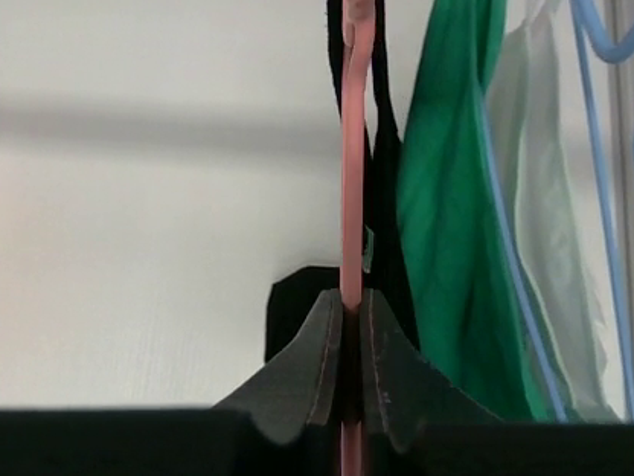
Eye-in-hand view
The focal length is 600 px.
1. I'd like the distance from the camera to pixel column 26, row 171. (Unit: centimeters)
59.4 cm.
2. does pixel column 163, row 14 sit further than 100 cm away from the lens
No.
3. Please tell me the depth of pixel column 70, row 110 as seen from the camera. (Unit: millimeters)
602 mm.
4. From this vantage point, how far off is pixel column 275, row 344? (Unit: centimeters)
53.2 cm.
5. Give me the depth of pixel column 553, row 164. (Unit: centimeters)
30.3 cm.
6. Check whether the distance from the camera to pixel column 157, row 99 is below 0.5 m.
No.
